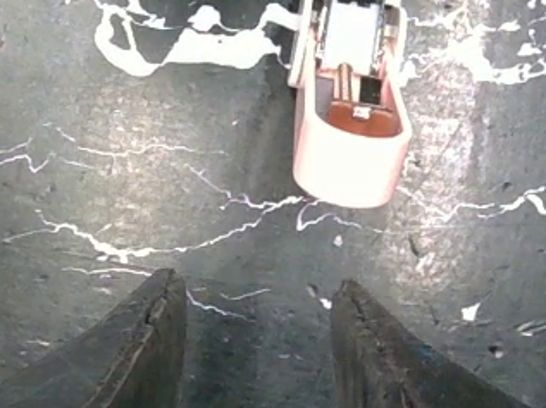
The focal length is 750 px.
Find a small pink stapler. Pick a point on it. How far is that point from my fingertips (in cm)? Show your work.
Where the fingertips would meet: pixel (255, 287), depth ≈ 14.9 cm
Small pink stapler: pixel (348, 164), depth ≈ 14.5 cm
Forward = object depth − fingertip depth = 14.5 − 14.9 = -0.4 cm
Right of the fingertips ≈ 1.8 cm
Down from the fingertips ≈ -2.4 cm
Straight-line distance = √(forward² + right² + down²) = √((-0.4)² + 1.8² + (-2.4)²) = 3.0 cm
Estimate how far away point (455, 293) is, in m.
0.213
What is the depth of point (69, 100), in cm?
21.0
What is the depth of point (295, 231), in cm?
21.2
